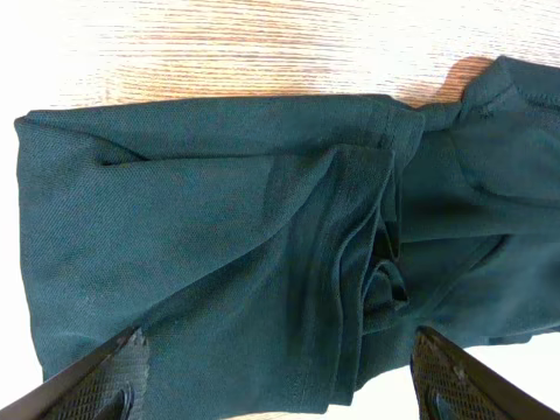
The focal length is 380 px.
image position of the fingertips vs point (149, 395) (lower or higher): Higher.
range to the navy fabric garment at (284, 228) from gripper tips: 10 cm.
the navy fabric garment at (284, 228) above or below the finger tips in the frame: Above.
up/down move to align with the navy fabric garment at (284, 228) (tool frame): Down by 2 cm.
